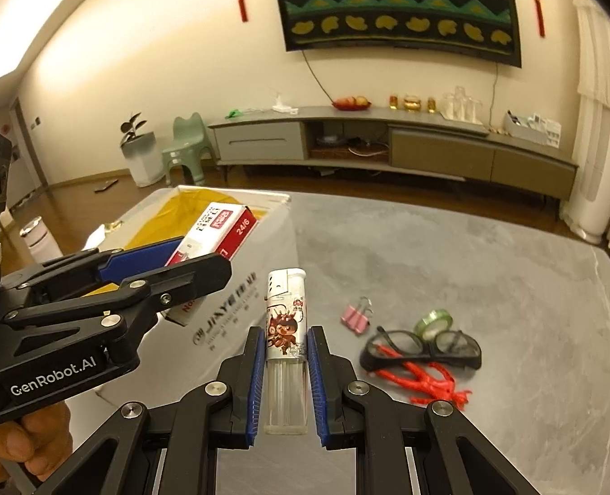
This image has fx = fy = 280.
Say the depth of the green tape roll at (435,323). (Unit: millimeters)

272 millimeters

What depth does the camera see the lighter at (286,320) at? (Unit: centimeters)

12.4 centimeters

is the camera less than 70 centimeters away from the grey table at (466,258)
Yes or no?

yes

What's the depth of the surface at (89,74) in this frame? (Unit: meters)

1.863 meters

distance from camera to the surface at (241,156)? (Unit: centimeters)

170.7 centimeters

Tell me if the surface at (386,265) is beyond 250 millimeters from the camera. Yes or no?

yes

